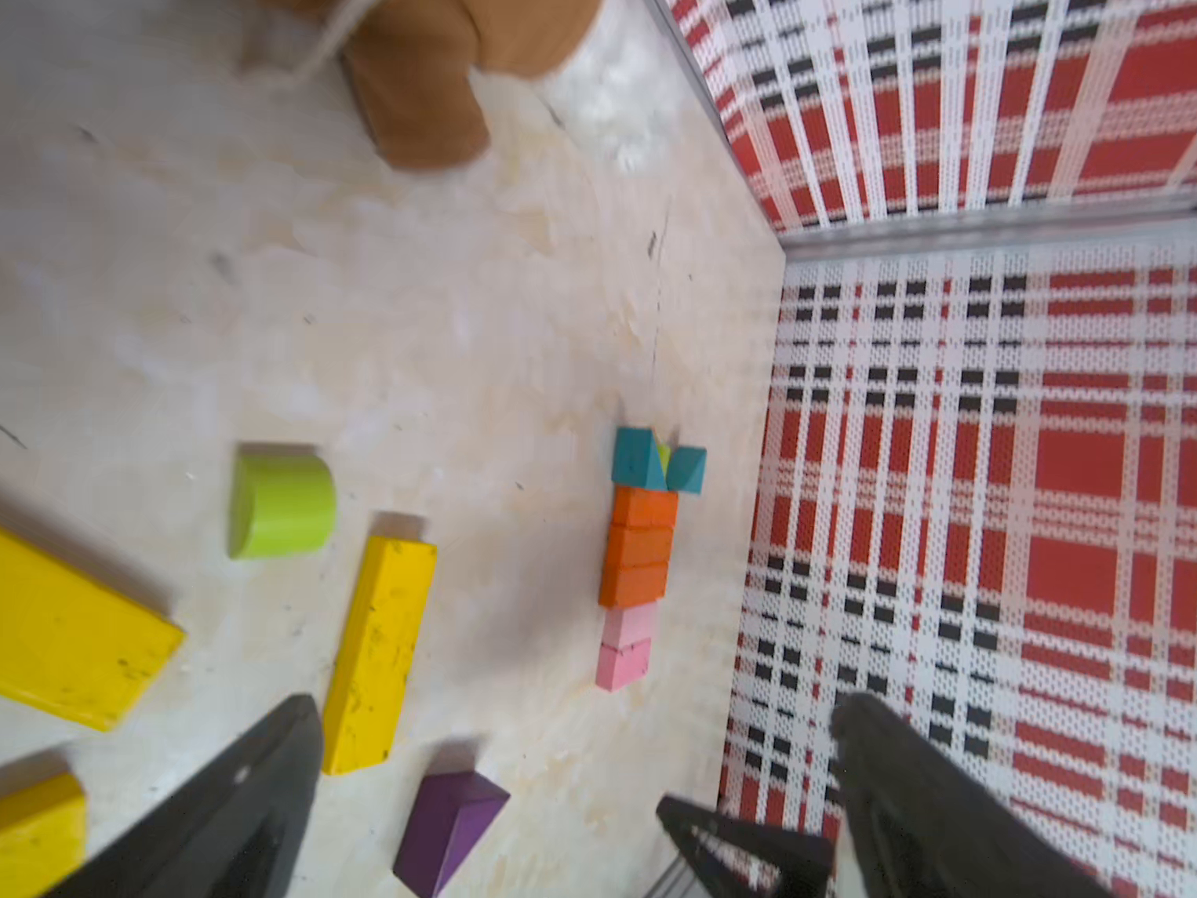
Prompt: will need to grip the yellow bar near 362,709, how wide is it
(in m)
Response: I'd estimate 0.031 metres.

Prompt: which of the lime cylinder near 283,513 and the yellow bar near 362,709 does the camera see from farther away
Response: That would be the yellow bar.

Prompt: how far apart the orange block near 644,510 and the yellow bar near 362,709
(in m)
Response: About 0.247 metres, straight-line.

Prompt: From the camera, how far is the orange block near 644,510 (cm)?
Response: 41.5 centimetres, roughly.

